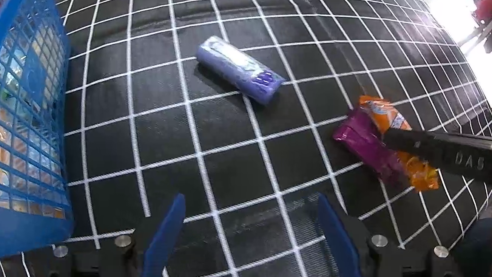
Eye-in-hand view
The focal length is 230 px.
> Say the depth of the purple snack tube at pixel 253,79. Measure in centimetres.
18.7 cm
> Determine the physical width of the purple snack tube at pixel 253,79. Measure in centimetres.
2.9 cm
